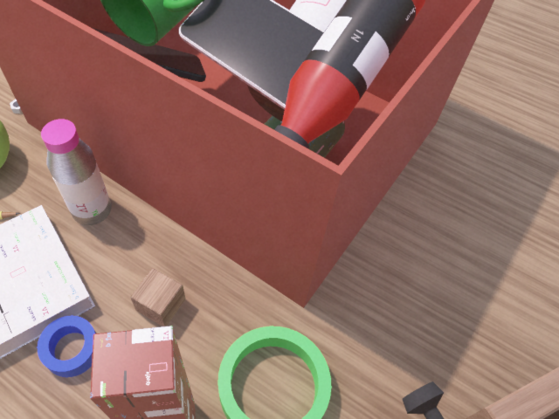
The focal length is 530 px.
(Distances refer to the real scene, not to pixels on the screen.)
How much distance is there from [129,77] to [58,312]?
22.6 cm

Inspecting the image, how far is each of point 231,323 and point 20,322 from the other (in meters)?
0.193

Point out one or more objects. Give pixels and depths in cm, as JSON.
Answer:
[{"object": "bottle", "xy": [343, 65], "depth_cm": 39.2}, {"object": "block", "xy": [158, 297], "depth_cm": 47.6}, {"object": "phone", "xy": [252, 42], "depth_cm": 47.0}]

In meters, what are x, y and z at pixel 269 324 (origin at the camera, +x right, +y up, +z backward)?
(-0.010, -0.111, -0.506)

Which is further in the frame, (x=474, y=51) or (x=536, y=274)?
(x=474, y=51)

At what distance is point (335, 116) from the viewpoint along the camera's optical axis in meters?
0.401

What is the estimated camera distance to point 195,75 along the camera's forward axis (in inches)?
22.66

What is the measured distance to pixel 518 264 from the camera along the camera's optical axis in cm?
56.2

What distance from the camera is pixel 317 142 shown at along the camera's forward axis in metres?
0.551

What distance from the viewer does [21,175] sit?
22.80 inches

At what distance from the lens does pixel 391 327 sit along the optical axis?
1.686ft

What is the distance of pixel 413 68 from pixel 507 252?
230 mm

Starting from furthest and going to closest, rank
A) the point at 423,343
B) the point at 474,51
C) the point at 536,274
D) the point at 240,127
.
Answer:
the point at 474,51, the point at 536,274, the point at 423,343, the point at 240,127

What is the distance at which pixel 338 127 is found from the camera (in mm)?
574

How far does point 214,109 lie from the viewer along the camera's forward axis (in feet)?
1.195

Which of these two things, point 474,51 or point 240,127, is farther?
point 474,51

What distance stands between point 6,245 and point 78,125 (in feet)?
0.460

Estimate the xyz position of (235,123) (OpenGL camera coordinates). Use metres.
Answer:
(-0.031, 0.059, -0.361)
